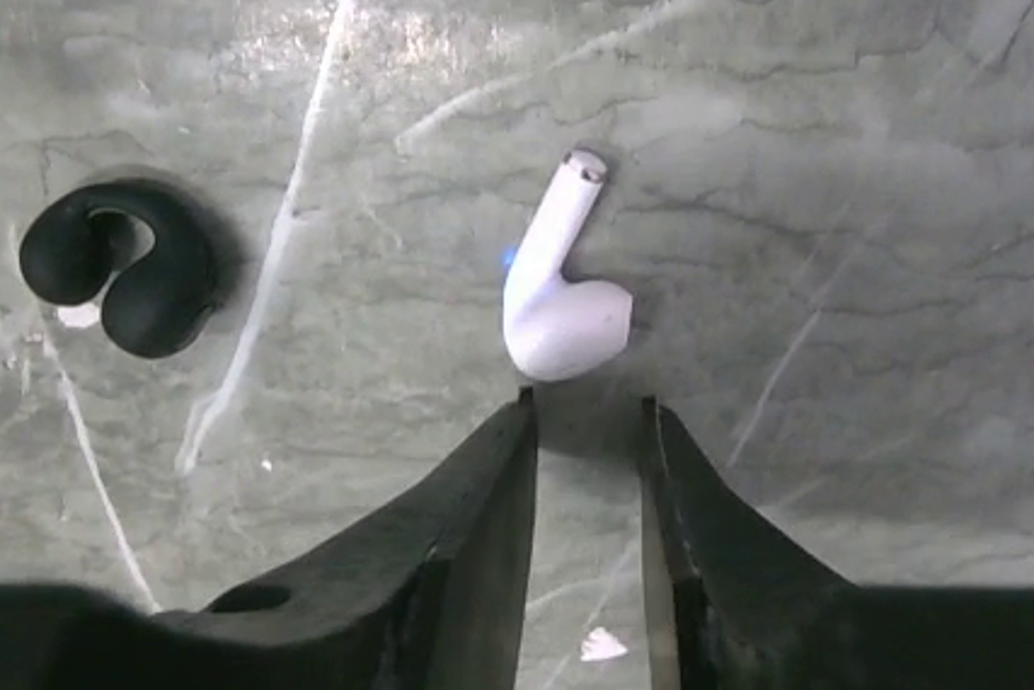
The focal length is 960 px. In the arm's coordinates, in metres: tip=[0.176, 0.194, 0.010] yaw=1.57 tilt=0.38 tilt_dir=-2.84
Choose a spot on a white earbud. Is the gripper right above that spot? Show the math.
White earbud: pixel (565, 330)
Spot straight below the gripper: (586, 418)
Gap right in the picture ≈ -0.001 m
Gap up in the picture ≈ 0.022 m
Picture right, in the arm's axes = (cos(yaw), sin(yaw)) = (cos(1.57), sin(1.57)) = (0.001, 1.000)
Picture up, in the arm's axes = (-sin(yaw), cos(yaw)) = (-1.000, 0.001)
Move = gap right × picture right + gap up × picture up = -0.001 × (0.001, 1.000) + 0.022 × (-1.000, 0.001) = (-0.022, -0.001) m
Target = tip + move = (0.176, 0.194) + (-0.022, -0.001) = (0.154, 0.193) m
Length of the move = √((-0.022)² + (-0.001)²) = 0.022 m
Lined up (within 0.02 m)? 0.022 ≥ 0.02, so no
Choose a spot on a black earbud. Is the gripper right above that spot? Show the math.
Black earbud: pixel (161, 299)
Spot straight below the gripper: (586, 418)
Gap right in the picture ≈ -0.057 m
Gap up in the picture ≈ 0.026 m
Picture right, in the arm's axes = (cos(yaw), sin(yaw)) = (cos(1.57), sin(1.57)) = (0.001, 1.000)
Picture up, in the arm's axes = (-sin(yaw), cos(yaw)) = (-1.000, 0.001)
Move = gap right × picture right + gap up × picture up = -0.057 × (0.001, 1.000) + 0.026 × (-1.000, 0.001) = (-0.026, -0.057) m
Target = tip + move = (0.176, 0.194) + (-0.026, -0.057) = (0.150, 0.137) m
Length of the move = √((-0.026)² + (-0.057)²) = 0.063 m
Lined up (within 0.02 m)? 0.063 ≥ 0.02, so no
